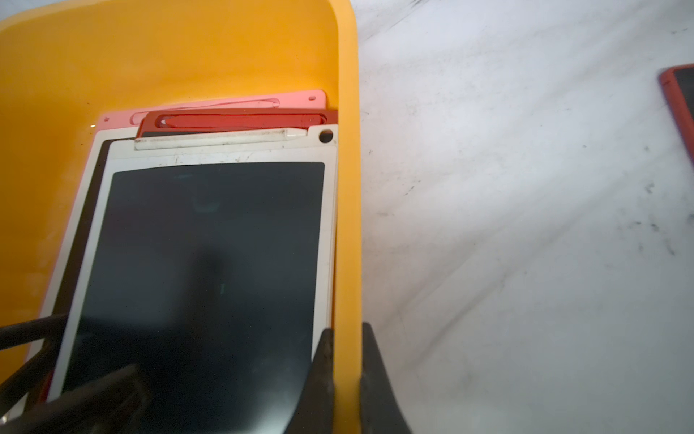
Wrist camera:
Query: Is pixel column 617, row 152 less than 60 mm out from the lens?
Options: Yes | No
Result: No
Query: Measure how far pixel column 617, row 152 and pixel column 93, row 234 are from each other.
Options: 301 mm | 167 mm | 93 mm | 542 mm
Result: 301 mm
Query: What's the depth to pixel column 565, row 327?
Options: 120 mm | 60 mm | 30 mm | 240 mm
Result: 120 mm
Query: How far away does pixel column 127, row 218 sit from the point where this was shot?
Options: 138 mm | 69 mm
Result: 138 mm
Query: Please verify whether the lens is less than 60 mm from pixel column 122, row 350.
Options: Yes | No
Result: No
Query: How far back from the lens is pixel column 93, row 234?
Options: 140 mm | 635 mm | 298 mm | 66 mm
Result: 140 mm
